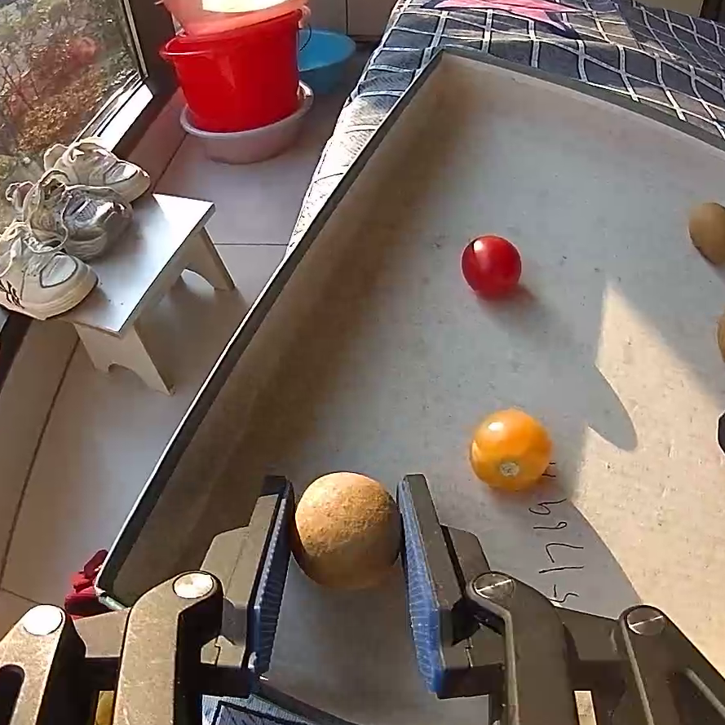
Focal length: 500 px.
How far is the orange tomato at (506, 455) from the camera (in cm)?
13.0
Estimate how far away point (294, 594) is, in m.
0.120
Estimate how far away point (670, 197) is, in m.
0.216
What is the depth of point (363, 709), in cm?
10.3
